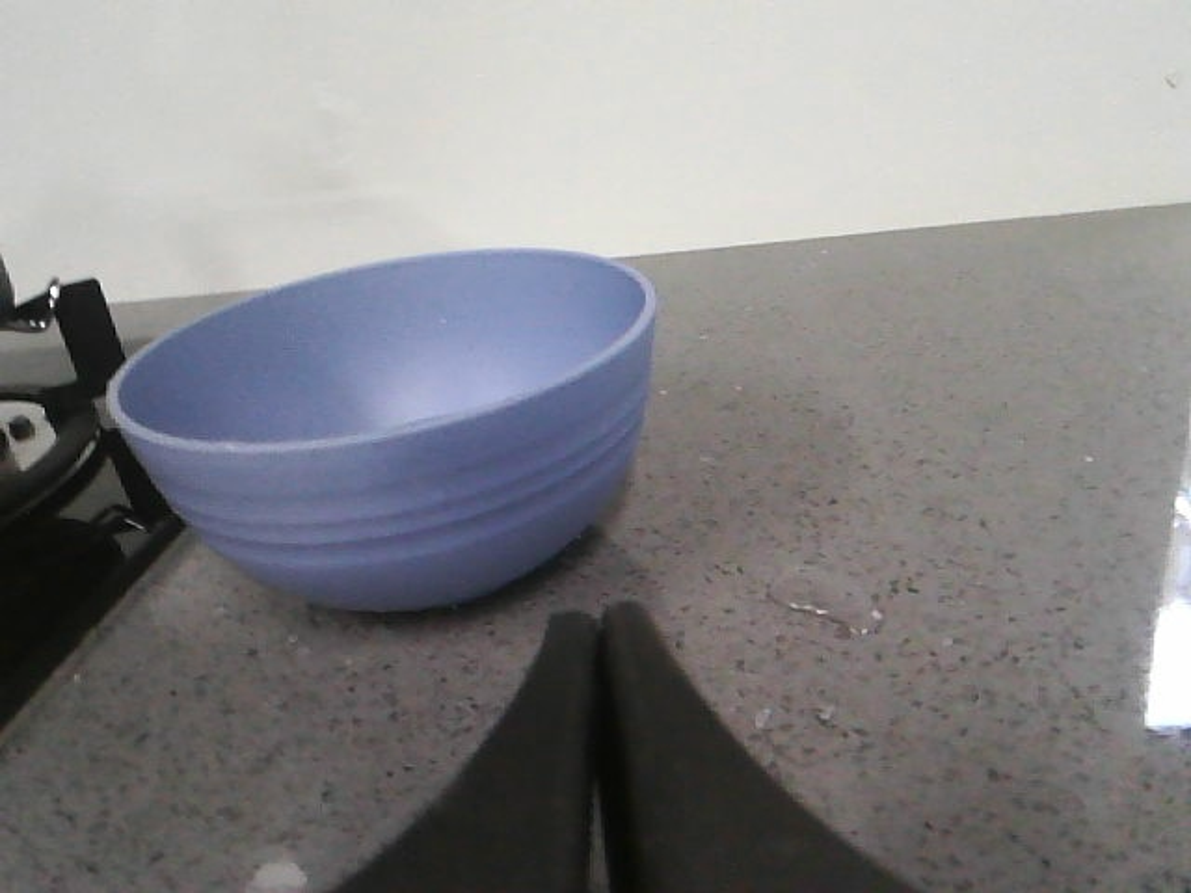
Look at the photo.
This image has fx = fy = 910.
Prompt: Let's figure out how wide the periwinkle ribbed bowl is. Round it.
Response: about 12 centimetres

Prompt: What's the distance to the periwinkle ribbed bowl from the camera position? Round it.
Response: about 19 centimetres

